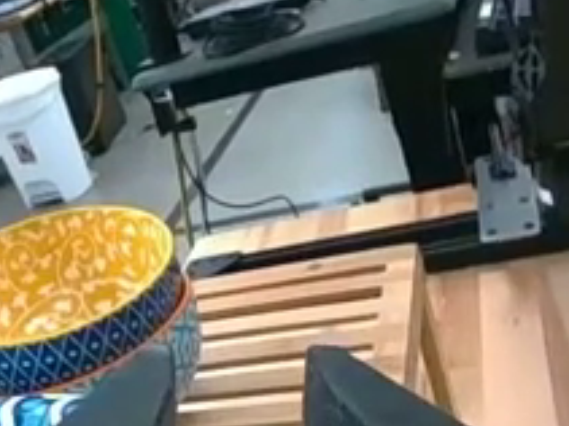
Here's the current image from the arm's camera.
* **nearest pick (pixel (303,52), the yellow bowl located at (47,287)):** the yellow bowl located at (47,287)
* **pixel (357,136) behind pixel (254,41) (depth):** 7.3 feet
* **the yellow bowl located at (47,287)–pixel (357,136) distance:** 10.1 feet
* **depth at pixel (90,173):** 13.3 feet
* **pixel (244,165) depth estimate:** 11.6 feet
